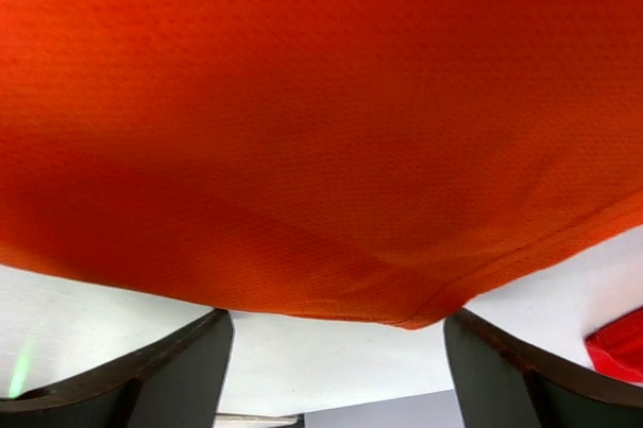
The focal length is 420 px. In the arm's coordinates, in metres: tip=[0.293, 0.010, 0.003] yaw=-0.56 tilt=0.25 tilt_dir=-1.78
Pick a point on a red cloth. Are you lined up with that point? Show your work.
Red cloth: at (635, 349)
Going straight down, the gripper lands at: (335, 311)
Gap right in the picture ≈ 0.137 m
Gap up in the picture ≈ -0.051 m
Picture right, in the arm's axes = (cos(yaw), sin(yaw)) = (cos(-0.56), sin(-0.56)) = (0.847, -0.531)
Picture up, in the arm's axes = (-sin(yaw), cos(yaw)) = (0.531, 0.847)
Move = gap right × picture right + gap up × picture up = 0.137 × (0.847, -0.531) + (-0.051) × (0.531, 0.847) = (0.089, -0.116) m
New position = tip + move = (0.293, 0.010) + (0.089, -0.116) = (0.382, -0.106) m
Length of the move = √(0.089² + (-0.116)²) = 0.146 m
Lined up (within 0.02 m)? 0.146 ≥ 0.02, so no
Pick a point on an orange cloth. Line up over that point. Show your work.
Orange cloth: at (352, 159)
Going straight down, the gripper lands at: (335, 311)
Gap right in the picture ≈ 0.005 m
Gap up in the picture ≈ 0.079 m
Picture right, in the arm's axes = (cos(yaw), sin(yaw)) = (cos(-0.56), sin(-0.56)) = (0.847, -0.531)
Picture up, in the arm's axes = (-sin(yaw), cos(yaw)) = (0.531, 0.847)
Move = gap right × picture right + gap up × picture up = 0.005 × (0.847, -0.531) + 0.079 × (0.531, 0.847) = (0.046, 0.064) m
New position = tip + move = (0.293, 0.010) + (0.046, 0.064) = (0.339, 0.074) m
Length of the move = √(0.046² + 0.064²) = 0.079 m
Lined up before moving (within 0.02 m)? 0.079 ≥ 0.02, so no
